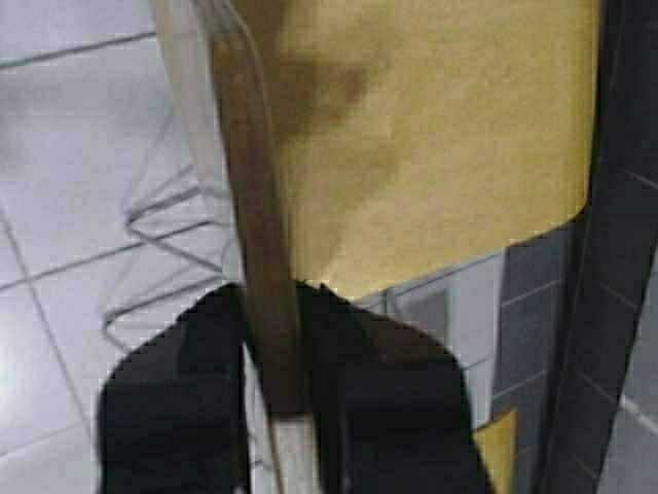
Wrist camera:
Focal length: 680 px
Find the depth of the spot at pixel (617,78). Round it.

108 centimeters

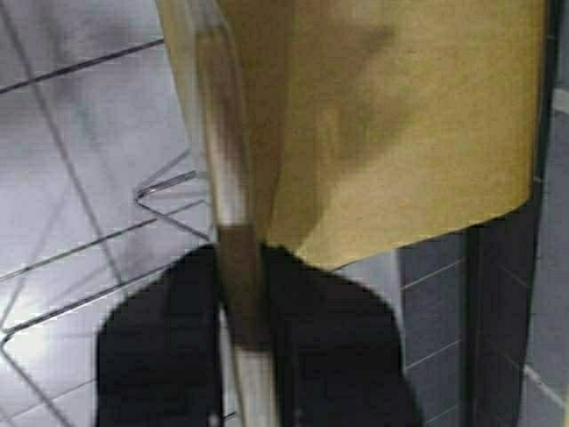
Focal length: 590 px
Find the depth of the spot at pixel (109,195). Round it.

94 centimeters

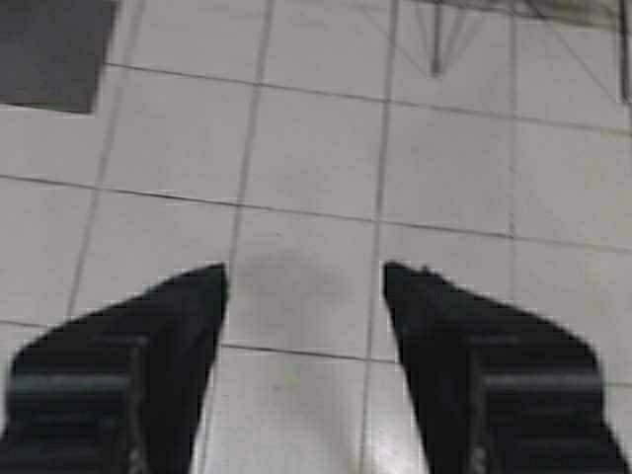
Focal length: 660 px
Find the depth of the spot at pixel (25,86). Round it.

137 centimeters

